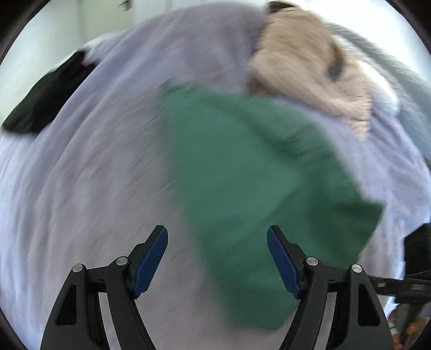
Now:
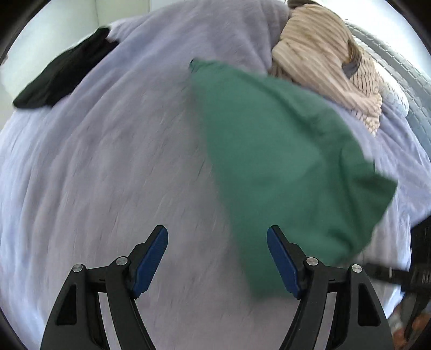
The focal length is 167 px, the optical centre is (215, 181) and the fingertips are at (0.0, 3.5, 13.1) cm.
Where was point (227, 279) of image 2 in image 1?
[204, 309]
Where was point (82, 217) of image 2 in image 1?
[70, 249]
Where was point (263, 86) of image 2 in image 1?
[237, 107]
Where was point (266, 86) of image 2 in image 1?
[240, 106]
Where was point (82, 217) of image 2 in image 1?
[70, 250]
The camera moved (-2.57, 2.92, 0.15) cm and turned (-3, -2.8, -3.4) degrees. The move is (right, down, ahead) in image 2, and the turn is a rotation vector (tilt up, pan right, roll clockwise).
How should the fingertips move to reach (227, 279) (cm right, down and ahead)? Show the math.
Same point in image 1: (204, 309)
Lens distortion: too large to triangulate
Depth ≈ 15.7 cm
Right of the camera ≈ 1.3 cm
Down from the camera ≈ 10.5 cm
From the fingertips = (right, down, depth) − fingertips = (1.3, 10.5, 15.7) − (0.0, 3.5, 13.1) = (1.3, 7.0, 2.6) cm
Would the fingertips close on that exact spot? no
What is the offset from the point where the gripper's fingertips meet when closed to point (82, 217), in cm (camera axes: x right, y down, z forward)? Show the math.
Same point in image 1: (70, 249)
Lens distortion: too large to triangulate
Depth ≈ 16.1 cm
Right of the camera ≈ -17.2 cm
Down from the camera ≈ 4.6 cm
From the fingertips = (right, down, depth) − fingertips = (-17.2, 4.6, 16.1) − (0.0, 3.5, 13.1) = (-17.2, 1.1, 3.0) cm
Would the fingertips close on that exact spot? no
